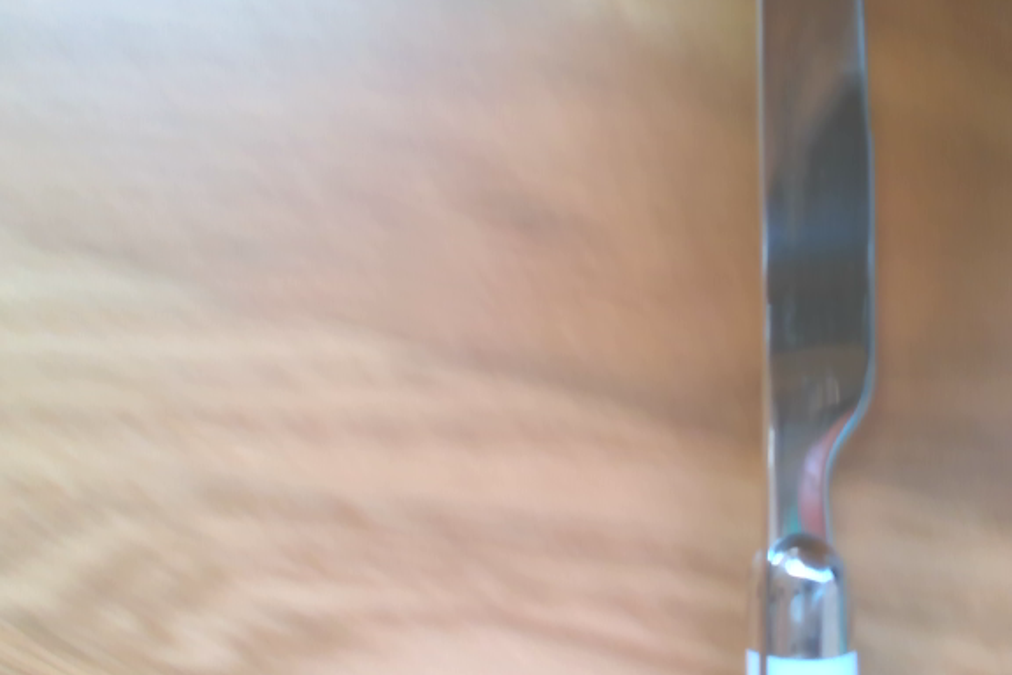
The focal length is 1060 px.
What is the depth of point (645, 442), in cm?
14.0
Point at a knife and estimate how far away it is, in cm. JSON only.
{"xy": [817, 176], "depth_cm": 13.7}
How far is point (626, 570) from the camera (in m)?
0.141
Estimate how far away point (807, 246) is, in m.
0.138
